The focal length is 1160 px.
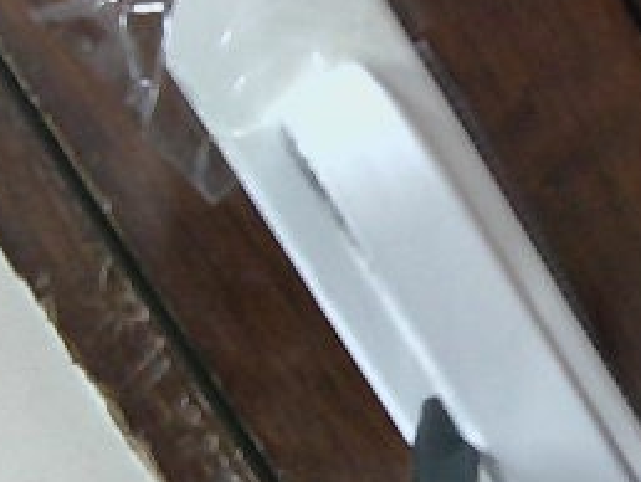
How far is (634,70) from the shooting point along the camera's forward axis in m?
0.164

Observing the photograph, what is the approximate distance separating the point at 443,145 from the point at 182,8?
4.0 centimetres

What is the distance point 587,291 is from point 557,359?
3.4cm

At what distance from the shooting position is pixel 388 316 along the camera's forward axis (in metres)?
0.147

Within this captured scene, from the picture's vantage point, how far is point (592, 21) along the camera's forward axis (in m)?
0.162

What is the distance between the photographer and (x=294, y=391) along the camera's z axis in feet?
0.555

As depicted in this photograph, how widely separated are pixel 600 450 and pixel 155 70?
0.077 m

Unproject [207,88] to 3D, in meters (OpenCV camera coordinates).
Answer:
(-0.014, -0.020, 0.152)

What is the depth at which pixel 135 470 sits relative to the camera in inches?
6.94

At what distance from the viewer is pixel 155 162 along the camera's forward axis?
16.4 cm

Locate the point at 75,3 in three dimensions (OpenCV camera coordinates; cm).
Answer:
(-3.2, -3.2, 16.0)

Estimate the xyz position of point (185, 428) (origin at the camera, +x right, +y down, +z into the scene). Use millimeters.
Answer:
(-18, 26, 169)

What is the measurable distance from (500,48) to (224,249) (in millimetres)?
48

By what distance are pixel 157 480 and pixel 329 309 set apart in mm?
38

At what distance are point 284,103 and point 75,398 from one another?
0.189 ft

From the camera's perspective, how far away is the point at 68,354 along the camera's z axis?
0.168m

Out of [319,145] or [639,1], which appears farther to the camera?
[639,1]

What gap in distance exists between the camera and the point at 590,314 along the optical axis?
6.65 inches

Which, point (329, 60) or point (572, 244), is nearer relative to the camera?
point (329, 60)

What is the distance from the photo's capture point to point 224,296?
0.547 feet
